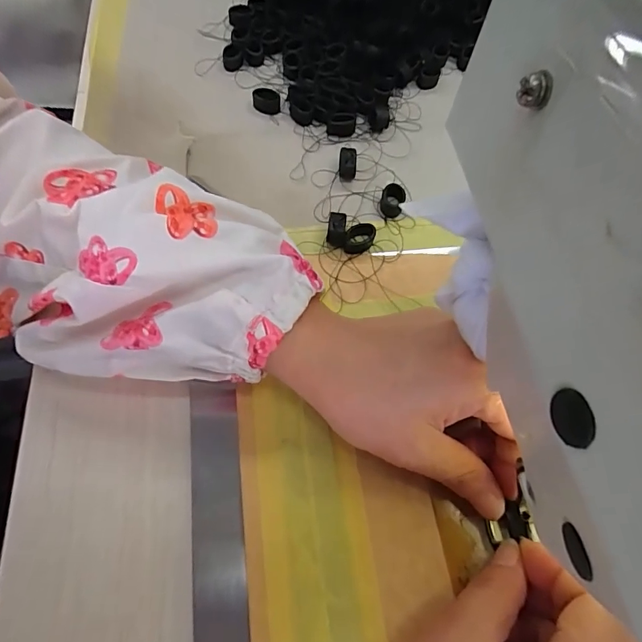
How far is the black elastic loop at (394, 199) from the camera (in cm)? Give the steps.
Endpoints: (392, 182), (392, 219)
Physical size ≈ 2.3 cm
Size in the image = 219 − 182 = 37 px
Focal length ≈ 440 px
Depth = focal length × physical size / size in the image = 440 × 2.3 / 37 = 27.4 cm
